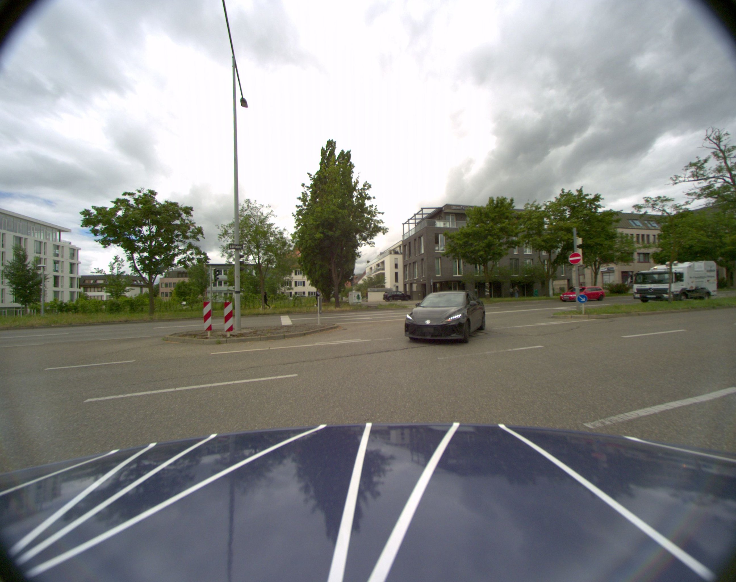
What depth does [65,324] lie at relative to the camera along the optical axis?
583 inches

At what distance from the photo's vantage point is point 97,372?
5815mm

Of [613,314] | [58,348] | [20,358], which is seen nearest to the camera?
[20,358]

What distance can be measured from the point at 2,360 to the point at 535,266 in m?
45.5

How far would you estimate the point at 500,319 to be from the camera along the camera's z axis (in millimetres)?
13018

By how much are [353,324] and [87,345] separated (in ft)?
33.5

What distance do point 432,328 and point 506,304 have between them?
19081 mm

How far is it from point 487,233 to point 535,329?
15.7 meters

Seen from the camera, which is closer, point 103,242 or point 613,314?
point 613,314

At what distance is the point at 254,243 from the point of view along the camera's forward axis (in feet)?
55.9

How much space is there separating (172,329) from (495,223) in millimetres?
26016

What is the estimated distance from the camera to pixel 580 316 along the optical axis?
39.6 feet

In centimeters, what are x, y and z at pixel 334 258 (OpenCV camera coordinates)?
(-283, -291, 2110)

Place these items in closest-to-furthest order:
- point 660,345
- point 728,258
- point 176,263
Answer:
point 660,345
point 176,263
point 728,258

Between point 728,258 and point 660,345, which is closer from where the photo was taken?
point 660,345

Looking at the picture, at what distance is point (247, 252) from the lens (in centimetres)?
1939

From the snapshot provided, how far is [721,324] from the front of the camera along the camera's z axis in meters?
9.89

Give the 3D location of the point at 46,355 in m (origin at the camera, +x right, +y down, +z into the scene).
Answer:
(-9.84, 1.86, 7.87)

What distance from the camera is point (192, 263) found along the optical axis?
1944cm

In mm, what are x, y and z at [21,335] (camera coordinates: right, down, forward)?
(-16469, 1960, 12223)

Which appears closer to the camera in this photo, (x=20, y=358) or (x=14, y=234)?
(x=20, y=358)

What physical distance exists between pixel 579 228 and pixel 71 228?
100596mm

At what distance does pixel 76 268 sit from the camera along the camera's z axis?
6440 centimetres
